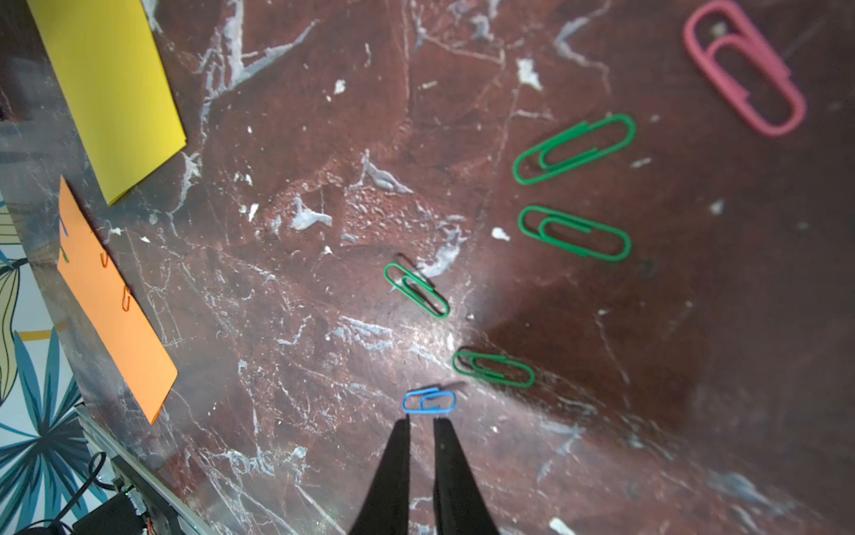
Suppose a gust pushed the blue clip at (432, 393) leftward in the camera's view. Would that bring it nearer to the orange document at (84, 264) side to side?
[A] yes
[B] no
A
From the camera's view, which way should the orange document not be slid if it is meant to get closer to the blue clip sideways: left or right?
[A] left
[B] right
A
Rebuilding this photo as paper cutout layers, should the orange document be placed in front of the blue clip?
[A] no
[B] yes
A
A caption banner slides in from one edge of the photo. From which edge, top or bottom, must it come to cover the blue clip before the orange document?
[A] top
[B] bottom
B
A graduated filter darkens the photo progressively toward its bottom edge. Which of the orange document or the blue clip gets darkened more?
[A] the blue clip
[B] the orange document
A
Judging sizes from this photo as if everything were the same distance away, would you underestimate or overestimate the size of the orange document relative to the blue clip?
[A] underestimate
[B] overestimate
A
